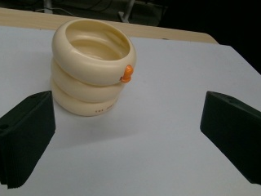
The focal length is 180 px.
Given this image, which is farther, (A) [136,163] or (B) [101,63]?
(A) [136,163]

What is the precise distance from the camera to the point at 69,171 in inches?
7.84

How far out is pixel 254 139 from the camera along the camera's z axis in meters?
0.075

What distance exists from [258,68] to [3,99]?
3.704 feet

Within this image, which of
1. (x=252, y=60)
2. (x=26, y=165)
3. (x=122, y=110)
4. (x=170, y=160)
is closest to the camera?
(x=26, y=165)

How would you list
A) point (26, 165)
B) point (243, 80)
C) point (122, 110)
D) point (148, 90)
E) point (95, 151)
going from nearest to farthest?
1. point (26, 165)
2. point (95, 151)
3. point (122, 110)
4. point (148, 90)
5. point (243, 80)

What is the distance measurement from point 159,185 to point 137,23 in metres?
1.836

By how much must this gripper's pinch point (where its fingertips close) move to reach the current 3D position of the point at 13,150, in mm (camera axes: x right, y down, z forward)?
(-43, 16, -52)

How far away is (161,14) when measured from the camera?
2179 mm

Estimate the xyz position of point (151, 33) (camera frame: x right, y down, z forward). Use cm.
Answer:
(6.0, -18.7, 52.3)

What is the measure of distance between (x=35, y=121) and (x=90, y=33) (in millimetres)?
198

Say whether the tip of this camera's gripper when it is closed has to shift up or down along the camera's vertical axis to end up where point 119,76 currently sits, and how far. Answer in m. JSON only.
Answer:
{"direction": "up", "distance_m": 0.026}

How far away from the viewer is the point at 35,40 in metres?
0.307

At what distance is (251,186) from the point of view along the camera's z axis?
11.20 inches

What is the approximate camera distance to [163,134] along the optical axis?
28.3 cm

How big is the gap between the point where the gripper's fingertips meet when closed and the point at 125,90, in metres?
0.200

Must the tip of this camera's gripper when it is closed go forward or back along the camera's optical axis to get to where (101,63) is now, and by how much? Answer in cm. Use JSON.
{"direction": "forward", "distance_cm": 7.2}

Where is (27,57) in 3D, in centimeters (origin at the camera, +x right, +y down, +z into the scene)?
(-16.9, -6.6, 27.7)

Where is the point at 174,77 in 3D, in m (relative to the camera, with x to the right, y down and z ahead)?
(0.094, -0.043, 0.388)

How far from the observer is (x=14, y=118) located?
0.217 feet

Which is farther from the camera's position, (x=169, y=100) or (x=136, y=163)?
(x=169, y=100)

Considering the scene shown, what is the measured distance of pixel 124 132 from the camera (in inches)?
10.18

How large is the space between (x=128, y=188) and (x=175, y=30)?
533 mm

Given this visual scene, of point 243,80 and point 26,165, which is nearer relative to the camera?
point 26,165

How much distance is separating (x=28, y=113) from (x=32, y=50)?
269mm

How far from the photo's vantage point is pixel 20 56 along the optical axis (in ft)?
0.897

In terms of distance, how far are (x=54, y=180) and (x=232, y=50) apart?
63.8 centimetres
